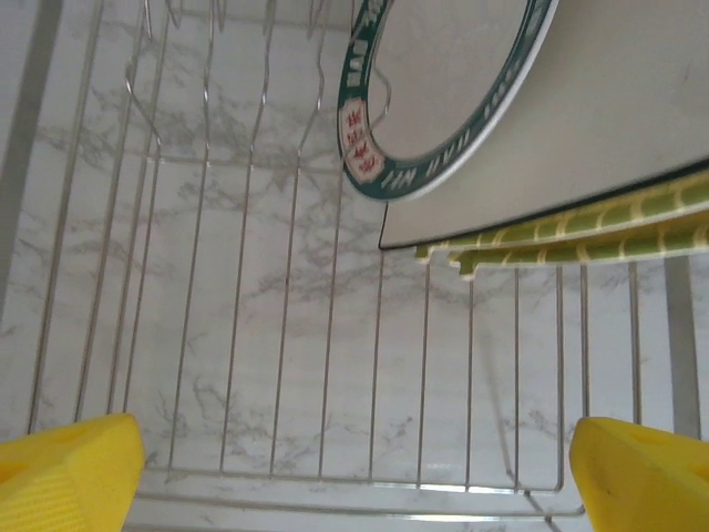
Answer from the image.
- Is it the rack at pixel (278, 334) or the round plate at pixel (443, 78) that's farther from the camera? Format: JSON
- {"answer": "rack"}
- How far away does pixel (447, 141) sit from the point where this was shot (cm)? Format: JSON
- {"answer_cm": 21.7}
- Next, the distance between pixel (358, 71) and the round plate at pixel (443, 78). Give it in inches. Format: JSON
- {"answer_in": 3.6}
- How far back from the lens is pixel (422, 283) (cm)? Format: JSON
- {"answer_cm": 30.8}
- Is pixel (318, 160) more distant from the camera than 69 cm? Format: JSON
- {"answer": false}
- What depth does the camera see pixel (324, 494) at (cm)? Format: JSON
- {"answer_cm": 28.3}
